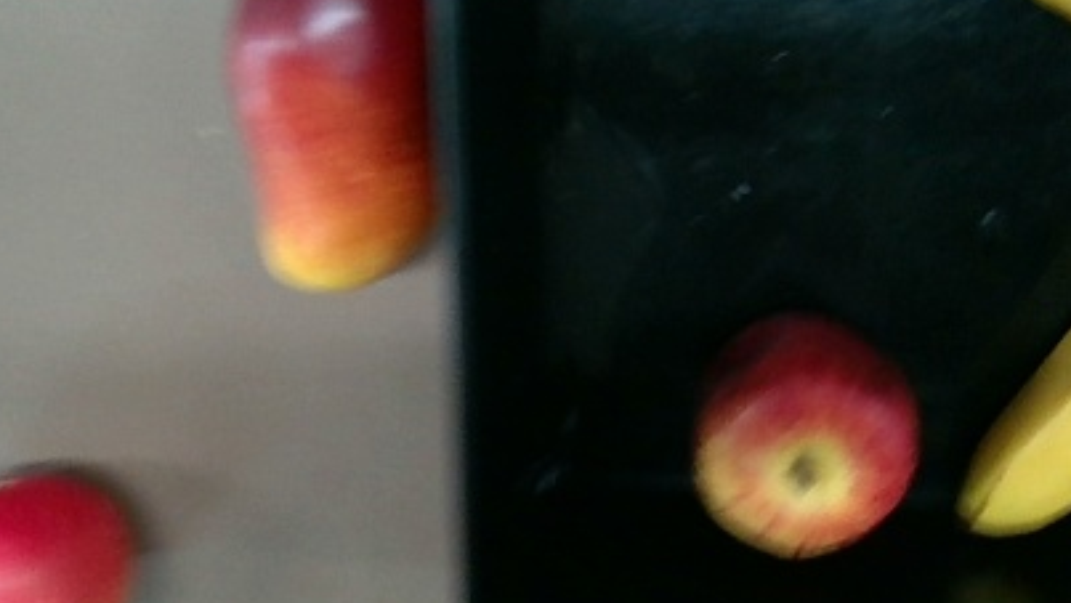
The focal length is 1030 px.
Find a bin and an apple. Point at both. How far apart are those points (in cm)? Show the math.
Bin: at (822, 115), depth ≈ 33.0 cm
Apple: at (809, 439), depth ≈ 30.6 cm
Gap in the image plane ≈ 10.1 cm
Depth gap = 33.0 - 30.6 = 2.4 cm
Straight-line distance = √(gap in the image plane² + depth gap²) = √(10.1² + 2.4²) = 10.4 cm
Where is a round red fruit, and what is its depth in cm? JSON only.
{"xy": [9, 580], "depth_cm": 35.9}
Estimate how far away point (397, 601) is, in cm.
42.3
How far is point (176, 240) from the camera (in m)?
0.36
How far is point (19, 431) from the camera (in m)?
0.40
